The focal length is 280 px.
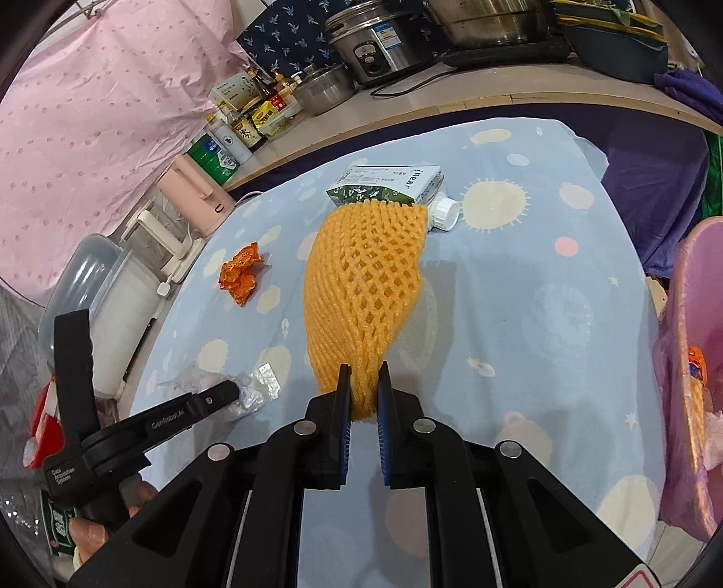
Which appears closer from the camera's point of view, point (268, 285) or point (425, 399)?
point (425, 399)

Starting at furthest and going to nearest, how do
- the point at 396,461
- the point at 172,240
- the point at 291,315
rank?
the point at 172,240 > the point at 291,315 > the point at 396,461

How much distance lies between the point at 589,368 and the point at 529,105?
1.182 ft

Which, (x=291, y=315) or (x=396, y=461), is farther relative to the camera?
(x=291, y=315)

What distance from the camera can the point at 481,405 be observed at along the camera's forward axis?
14.1 cm

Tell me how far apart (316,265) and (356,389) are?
0.214ft

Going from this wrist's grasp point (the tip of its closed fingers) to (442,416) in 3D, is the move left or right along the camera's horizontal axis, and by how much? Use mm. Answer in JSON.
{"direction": "right", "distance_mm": 45}

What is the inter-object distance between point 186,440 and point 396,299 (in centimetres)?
28.7

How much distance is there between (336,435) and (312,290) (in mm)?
76

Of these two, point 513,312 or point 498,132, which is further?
point 498,132

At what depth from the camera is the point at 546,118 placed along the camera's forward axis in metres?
0.27

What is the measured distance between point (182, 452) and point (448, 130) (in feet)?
1.72

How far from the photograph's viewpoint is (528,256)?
0.577ft

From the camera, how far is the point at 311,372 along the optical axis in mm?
212

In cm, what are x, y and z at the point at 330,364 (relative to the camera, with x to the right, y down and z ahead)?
(-1.4, 2.6, 11.9)

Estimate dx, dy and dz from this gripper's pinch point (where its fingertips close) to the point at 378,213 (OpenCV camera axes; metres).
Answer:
(0.007, -0.085, 0.016)

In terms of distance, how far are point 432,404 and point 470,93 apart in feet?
1.39

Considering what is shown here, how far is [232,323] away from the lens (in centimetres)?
30.6

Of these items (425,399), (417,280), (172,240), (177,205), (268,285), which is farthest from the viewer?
(177,205)

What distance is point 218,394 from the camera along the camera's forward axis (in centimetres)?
19.2

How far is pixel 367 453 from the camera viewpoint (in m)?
0.16

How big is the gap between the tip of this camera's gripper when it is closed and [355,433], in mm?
61

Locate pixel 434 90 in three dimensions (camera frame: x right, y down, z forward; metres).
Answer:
(0.127, -0.385, 0.385)

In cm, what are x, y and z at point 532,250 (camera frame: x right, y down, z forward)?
(12.4, -3.9, 17.7)

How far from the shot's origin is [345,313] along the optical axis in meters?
0.12

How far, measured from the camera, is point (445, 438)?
6.9 cm

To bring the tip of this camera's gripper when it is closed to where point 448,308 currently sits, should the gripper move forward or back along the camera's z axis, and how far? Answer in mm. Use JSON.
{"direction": "forward", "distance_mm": 57}
